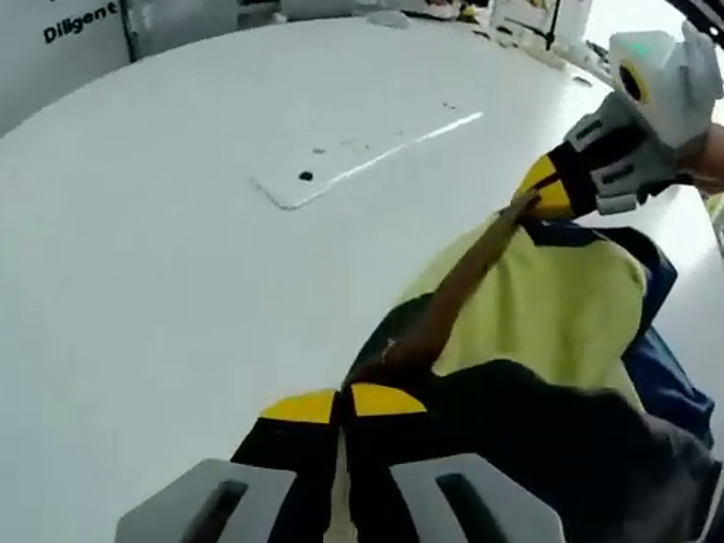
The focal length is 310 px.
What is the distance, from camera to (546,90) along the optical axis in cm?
51.5

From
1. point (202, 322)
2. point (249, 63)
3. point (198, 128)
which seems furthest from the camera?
point (249, 63)

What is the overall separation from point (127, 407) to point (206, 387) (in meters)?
0.046

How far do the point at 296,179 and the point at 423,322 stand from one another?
0.456 feet

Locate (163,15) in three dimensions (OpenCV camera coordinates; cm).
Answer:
(-94.1, -124.0, 87.8)

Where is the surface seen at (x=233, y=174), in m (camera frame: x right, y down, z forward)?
(-0.097, -0.072, 0.212)

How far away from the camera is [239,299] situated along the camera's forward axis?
15.5 centimetres

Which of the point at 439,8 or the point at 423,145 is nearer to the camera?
the point at 423,145

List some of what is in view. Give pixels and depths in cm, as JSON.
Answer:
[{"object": "broad white round-edged worktop", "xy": [148, 262], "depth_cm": 15.8}]

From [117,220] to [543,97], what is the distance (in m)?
0.687

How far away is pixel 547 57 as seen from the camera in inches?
31.10

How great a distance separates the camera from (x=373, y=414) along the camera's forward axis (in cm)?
8.5

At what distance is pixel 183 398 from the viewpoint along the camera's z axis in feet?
0.391

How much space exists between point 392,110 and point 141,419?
34.3 centimetres

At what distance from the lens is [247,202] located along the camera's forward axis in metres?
0.197

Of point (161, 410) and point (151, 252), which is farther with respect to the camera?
point (151, 252)

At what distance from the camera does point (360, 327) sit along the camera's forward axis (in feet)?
0.511

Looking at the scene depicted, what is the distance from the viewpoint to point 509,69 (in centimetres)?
55.5
